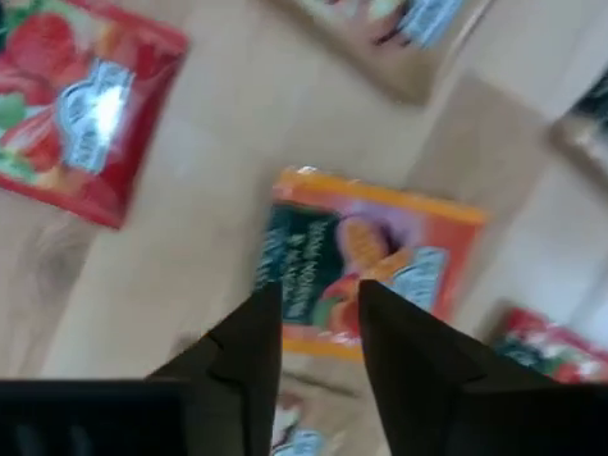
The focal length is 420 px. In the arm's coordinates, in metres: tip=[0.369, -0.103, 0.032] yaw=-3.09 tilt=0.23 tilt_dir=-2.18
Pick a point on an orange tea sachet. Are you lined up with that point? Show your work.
Orange tea sachet: pixel (371, 267)
Going straight down, the gripper lands at: (299, 266)
Error right in the picture ≈ 0.027 m
Error up in the picture ≈ -0.001 m
Picture right, in the arm's axes = (cos(yaw), sin(yaw)) = (cos(-3.09), sin(-3.09)) = (-0.999, -0.052)
Picture up, in the arm's axes = (-sin(yaw), cos(yaw)) = (0.052, -0.999)
Move = error right × picture right + error up × picture up = 0.027 × (-0.999, -0.052) + (-0.001) × (0.052, -0.999) = (-0.027, 0.000) m
Goal = tip + move = (0.369, -0.103) + (-0.027, 0.000) = (0.342, -0.103) m
Length of the move = √((-0.027)² + 0.000²) = 0.027 m
Lined up (within 0.02 m)? 0.027 ≥ 0.02, so no
